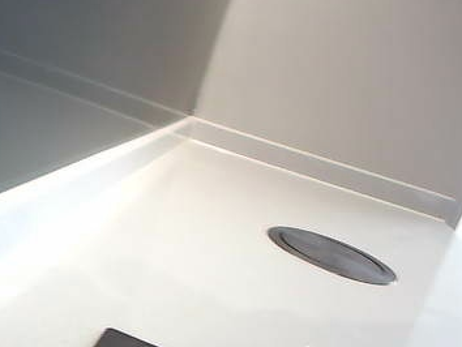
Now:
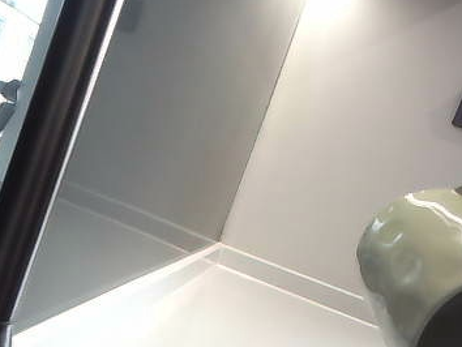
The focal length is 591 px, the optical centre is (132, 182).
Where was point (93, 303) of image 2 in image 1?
[45, 181]
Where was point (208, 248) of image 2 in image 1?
[178, 122]
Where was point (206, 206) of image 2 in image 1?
[176, 75]
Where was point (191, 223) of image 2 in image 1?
[159, 94]
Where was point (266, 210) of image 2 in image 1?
[242, 79]
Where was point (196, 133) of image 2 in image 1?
out of view
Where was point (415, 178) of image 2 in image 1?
[401, 33]
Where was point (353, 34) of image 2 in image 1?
out of view
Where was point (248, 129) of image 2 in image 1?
out of view
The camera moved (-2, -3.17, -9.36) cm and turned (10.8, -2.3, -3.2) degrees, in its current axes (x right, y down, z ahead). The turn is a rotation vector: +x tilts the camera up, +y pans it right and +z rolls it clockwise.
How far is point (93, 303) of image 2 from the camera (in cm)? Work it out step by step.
Same point in image 1: (45, 181)
Lens distortion: small
Corrected for the turn = (45, 181) rotated by (-10.8, 2.3, 3.2) degrees = (65, 289)
Shift in x = 65 - 93 = -28 px
Pixels from centre = 65 - 132 = -67 px
Depth = (focal length × move right - pixels from centre × move ahead) / shift = (591 × (-2) - (-67) × (-9.36)) / (-28) = (-1182 - 627.12) / (-28) = -1809.12 / (-28) = 64.6 cm
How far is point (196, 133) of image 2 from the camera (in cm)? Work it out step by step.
Same point in image 1: out of view, so can't triangulate
Depth ≈ 88.8 cm
